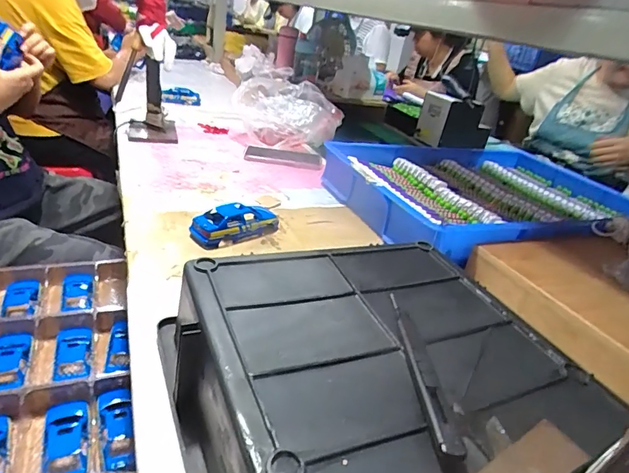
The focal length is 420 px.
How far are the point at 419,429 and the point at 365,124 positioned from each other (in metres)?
1.290

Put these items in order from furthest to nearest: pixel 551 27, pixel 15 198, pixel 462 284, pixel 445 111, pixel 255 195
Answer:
1. pixel 445 111
2. pixel 15 198
3. pixel 255 195
4. pixel 551 27
5. pixel 462 284

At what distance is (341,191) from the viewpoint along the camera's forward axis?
81.3 centimetres

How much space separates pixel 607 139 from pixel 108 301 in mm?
1477

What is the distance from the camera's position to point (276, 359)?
0.290 metres

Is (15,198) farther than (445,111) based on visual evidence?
No

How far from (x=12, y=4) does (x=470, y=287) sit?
140.9 cm

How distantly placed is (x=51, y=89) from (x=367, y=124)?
99.3cm

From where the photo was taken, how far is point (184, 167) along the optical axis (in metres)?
0.823

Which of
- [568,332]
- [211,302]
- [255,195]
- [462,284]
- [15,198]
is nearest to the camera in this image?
[211,302]

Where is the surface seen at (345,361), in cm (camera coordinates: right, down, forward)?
(2.2, 8.8, 30.1)

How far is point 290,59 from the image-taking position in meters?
1.525

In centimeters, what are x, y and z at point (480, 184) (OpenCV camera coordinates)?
(34.2, -10.6, 87.4)

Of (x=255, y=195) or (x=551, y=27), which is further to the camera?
(x=255, y=195)

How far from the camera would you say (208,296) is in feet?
1.091

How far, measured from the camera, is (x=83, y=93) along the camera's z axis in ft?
4.474

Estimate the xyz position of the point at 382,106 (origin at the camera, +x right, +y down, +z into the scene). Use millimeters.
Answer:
(243, -465, 1521)

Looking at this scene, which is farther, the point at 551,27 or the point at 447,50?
the point at 447,50

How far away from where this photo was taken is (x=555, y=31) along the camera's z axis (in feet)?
1.675

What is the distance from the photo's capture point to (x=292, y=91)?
3.777 ft

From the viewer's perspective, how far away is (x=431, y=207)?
0.734 meters

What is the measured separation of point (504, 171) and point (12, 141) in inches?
44.08

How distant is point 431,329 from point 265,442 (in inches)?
6.92
